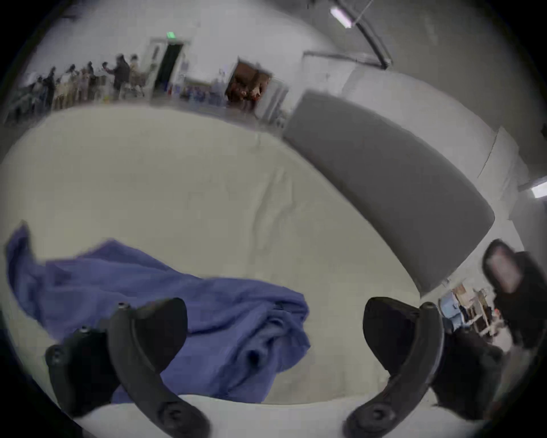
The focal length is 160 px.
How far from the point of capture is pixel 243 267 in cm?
26.2

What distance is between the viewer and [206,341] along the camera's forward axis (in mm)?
148

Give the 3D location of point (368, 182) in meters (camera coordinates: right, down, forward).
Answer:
(0.475, -0.185, 0.713)

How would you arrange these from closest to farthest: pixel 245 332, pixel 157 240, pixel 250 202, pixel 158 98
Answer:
1. pixel 245 332
2. pixel 157 240
3. pixel 250 202
4. pixel 158 98

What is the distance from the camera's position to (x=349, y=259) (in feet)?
1.375

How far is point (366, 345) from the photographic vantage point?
22.8cm

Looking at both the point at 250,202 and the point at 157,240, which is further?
the point at 250,202

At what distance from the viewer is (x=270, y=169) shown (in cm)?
63.2

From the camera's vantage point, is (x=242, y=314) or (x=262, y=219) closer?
(x=242, y=314)

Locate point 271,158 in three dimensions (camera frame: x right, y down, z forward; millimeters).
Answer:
(-13, -291, 742)

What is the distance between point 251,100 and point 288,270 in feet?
26.420

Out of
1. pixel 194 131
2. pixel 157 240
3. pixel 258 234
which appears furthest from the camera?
pixel 194 131

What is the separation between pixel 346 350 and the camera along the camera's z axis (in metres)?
0.210

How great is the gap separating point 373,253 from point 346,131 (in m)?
0.687

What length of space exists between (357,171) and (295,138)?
59.2 cm

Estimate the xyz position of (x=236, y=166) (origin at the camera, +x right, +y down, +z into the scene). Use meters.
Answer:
(-0.126, -0.177, 0.519)

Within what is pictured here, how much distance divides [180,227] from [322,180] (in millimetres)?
783

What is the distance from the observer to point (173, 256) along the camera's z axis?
213mm

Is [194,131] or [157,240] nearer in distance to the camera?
[157,240]

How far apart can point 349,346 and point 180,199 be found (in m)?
0.443

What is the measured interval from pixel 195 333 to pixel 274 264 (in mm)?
182

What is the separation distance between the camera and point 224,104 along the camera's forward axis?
4655 millimetres

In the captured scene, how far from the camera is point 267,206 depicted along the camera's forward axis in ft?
1.395
